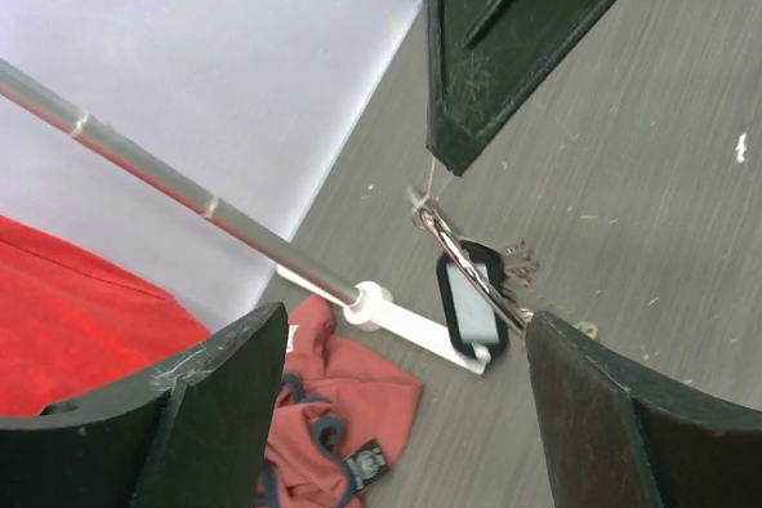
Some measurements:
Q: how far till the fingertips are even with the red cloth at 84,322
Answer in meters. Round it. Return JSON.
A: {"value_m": 0.15}
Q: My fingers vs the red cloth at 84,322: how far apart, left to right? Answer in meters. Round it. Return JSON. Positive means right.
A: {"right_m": -0.28}
